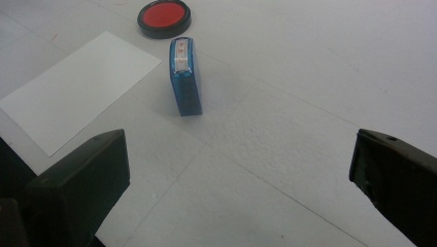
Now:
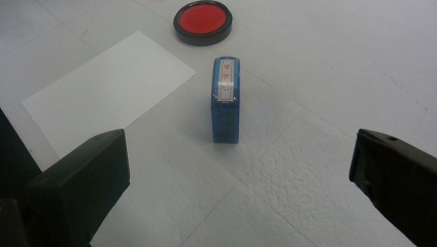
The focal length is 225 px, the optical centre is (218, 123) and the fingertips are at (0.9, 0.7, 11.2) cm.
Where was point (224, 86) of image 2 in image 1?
[179, 59]
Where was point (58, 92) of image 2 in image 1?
[32, 91]
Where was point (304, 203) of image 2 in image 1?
[262, 154]
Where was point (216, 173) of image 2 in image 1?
[185, 140]
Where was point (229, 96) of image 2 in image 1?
[184, 67]
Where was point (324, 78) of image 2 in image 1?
[273, 54]
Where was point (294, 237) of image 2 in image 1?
[254, 182]
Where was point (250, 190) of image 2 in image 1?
[216, 151]
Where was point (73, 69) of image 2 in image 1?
[46, 70]
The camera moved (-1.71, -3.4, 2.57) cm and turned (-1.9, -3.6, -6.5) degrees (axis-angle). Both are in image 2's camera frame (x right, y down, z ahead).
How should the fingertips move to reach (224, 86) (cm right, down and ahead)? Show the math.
In image 1: (179, 59)
Lens distortion: small
With the camera's turn undone = (179, 59) rotated by (1.9, 3.6, 6.5) degrees = (201, 48)
Disparity in y = 48 - 86 = -38 px
Pixels from centre = 48 - 123 = -75 px
Depth = (focal length · move down - pixels from centre · move ahead) / disparity = (225 · (-3.4) - (-75) · 2.57) / (-38) = (-765 - (-192.75)) / (-38) = -572.25 / (-38) = 15.1 cm
Right of the camera = (x - centre x) · depth / focal length = (224 - 218) · 15.1 / 225 = 0.4 cm
Down from the camera = (y - centre y) · depth / focal length = (86 - 123) · 15.1 / 225 = -2.5 cm
From the fingertips = (right, down, depth) - fingertips = (0.4, -2.5, 15.1) - (0.9, 0.7, 11.2) = (-0.5, -3.2, 3.9) cm
Would closing now pinch that exact spot? no
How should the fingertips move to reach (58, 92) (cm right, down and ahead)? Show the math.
In image 1: (32, 91)
Lens distortion: small
With the camera's turn undone = (32, 91) rotated by (1.9, 3.6, 6.5) degrees = (58, 66)
Disparity in y = 66 - 92 = -26 px
Pixels from centre = 66 - 123 = -57 px
Depth = (focal length · move down - pixels from centre · move ahead) / disparity = (225 · (-3.4) - (-57) · 2.57) / (-26) = (-765 - (-146.49)) / (-26) = -618.51 / (-26) = 23.8 cm
Right of the camera ≈ -17.1 cm
Down from the camera ≈ -3.3 cm
From the fingertips = (right, down, depth) - fingertips = (-17.1, -3.3, 23.8) - (0.9, 0.7, 11.2) = (-18.0, -4.0, 12.6) cm
Would closing now pinch that exact spot? no
